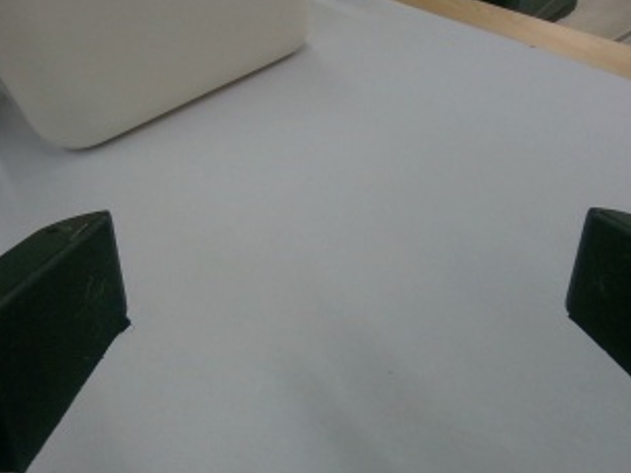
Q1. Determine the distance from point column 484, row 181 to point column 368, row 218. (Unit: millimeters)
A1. 79 mm.

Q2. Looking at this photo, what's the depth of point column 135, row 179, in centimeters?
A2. 30.1 cm.

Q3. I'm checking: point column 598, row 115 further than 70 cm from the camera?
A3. No.

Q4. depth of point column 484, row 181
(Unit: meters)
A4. 0.278 m.

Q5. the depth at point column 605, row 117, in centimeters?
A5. 31.3 cm.

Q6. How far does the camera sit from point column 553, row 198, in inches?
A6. 10.4 in.

